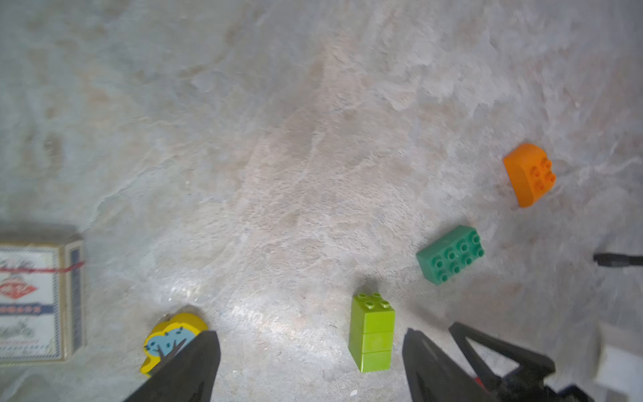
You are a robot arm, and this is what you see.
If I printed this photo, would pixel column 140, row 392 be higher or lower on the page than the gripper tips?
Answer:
lower
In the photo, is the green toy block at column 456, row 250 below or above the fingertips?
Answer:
above
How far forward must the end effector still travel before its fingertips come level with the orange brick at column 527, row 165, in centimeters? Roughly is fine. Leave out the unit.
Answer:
17
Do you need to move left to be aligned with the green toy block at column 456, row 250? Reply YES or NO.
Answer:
NO
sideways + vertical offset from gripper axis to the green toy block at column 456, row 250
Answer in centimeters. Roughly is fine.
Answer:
15 right, 5 down
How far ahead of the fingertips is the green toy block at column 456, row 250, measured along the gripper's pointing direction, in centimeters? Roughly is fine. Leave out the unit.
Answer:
13
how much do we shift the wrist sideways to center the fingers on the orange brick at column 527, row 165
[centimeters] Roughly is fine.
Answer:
23 right
